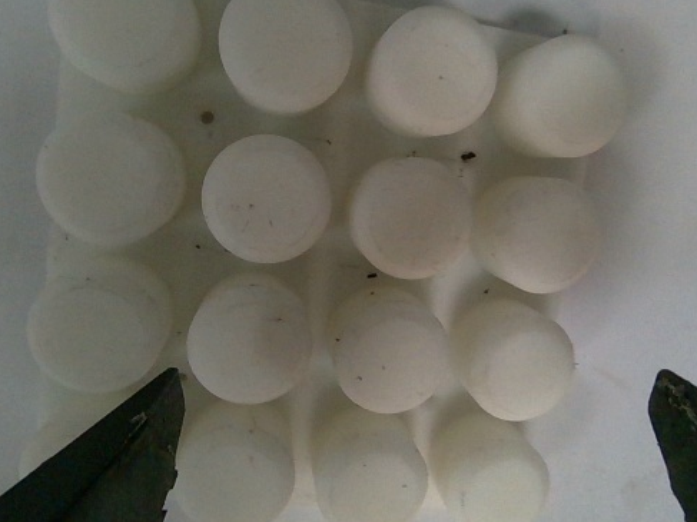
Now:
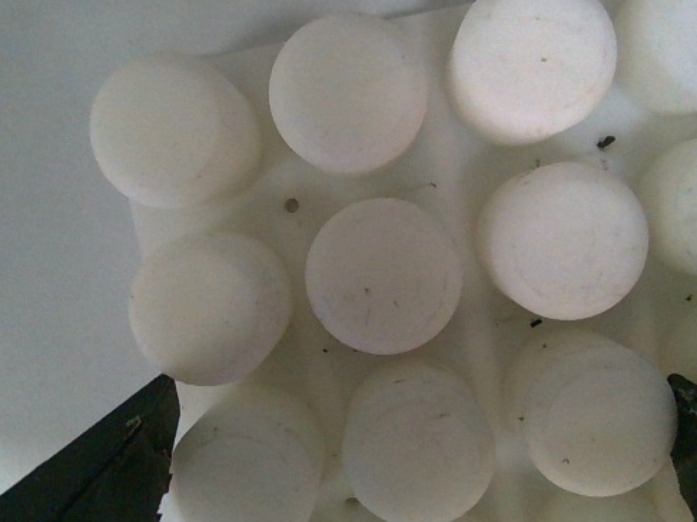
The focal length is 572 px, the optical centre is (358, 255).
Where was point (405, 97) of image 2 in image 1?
moved
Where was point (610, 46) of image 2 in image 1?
moved
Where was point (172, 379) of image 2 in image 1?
on the gripper
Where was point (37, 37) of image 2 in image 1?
out of view
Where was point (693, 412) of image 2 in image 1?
on the gripper
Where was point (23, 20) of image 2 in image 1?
out of view
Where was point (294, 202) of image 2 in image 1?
moved
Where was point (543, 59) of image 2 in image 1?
moved
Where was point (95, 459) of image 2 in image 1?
on the gripper
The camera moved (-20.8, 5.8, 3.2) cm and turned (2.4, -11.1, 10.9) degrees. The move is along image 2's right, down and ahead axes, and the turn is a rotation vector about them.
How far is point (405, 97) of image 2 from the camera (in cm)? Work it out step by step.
In image 1: it moved, so can't triangulate
Depth by eye ≈ 8.8 cm
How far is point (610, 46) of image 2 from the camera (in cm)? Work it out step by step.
In image 1: it moved, so can't triangulate
Depth by eye ≈ 8.7 cm
